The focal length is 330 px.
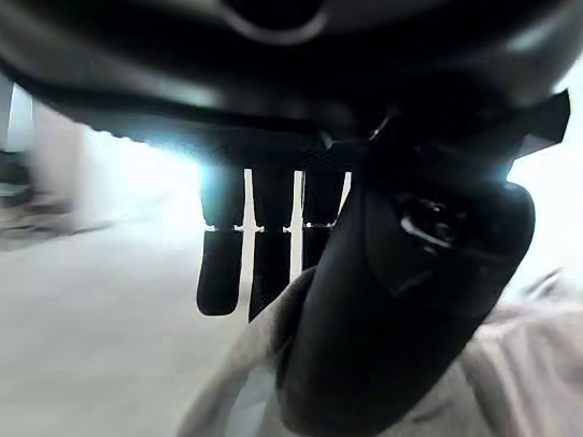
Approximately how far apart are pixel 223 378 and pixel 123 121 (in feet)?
0.254

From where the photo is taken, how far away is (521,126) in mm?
58

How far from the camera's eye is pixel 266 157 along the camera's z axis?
8.5cm

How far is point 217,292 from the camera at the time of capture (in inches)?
5.95

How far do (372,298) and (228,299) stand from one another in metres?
0.104

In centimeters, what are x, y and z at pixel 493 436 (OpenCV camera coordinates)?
(10.1, 10.9, 15.3)

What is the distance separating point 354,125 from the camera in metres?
0.060

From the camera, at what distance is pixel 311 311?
7.9 centimetres

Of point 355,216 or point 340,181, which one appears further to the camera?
point 340,181

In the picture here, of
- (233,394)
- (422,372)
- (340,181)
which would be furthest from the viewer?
(340,181)

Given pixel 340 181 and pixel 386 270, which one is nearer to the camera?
pixel 386 270

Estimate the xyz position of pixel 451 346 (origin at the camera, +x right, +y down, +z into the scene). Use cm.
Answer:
(3.3, 2.7, 6.5)

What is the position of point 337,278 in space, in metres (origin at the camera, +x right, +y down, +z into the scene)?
(0.010, 0.013, 0.069)

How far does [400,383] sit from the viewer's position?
0.234 ft

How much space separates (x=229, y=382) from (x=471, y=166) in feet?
0.292

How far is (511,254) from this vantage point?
0.055 meters

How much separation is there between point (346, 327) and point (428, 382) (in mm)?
26

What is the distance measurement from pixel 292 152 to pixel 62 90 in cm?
4.4

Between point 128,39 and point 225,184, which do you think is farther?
point 225,184

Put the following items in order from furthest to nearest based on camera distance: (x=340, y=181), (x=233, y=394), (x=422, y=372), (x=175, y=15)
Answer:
(x=340, y=181) > (x=233, y=394) > (x=422, y=372) > (x=175, y=15)

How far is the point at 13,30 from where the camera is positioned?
0.162ft

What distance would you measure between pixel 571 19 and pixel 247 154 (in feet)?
0.216

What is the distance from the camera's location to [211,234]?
159 mm
